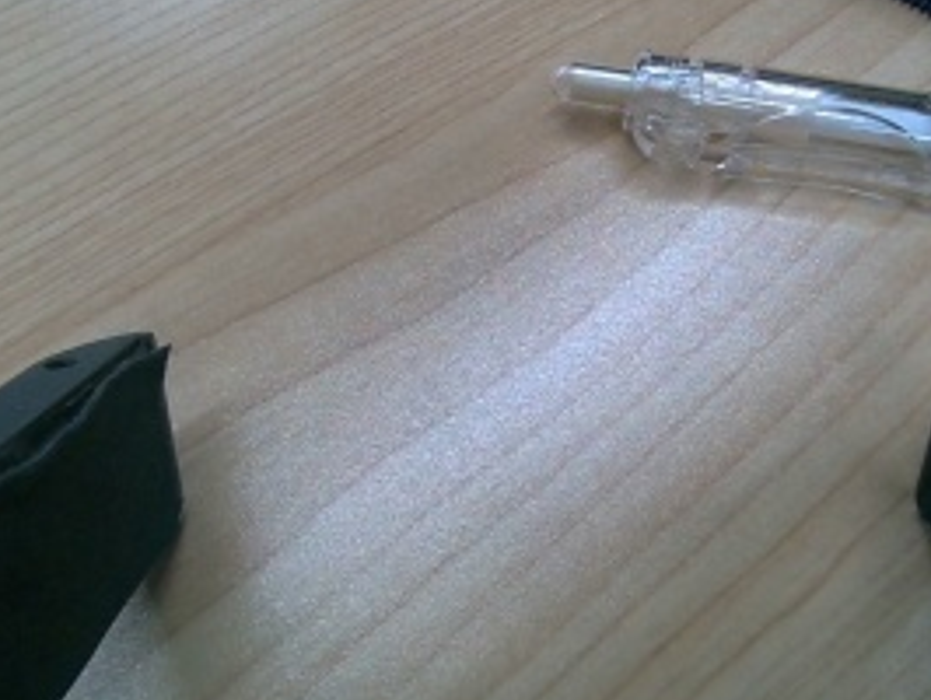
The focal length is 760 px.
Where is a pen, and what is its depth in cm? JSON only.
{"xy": [764, 124], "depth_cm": 11.2}
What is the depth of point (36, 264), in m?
0.11
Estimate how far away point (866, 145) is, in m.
0.11
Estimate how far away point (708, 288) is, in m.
0.11
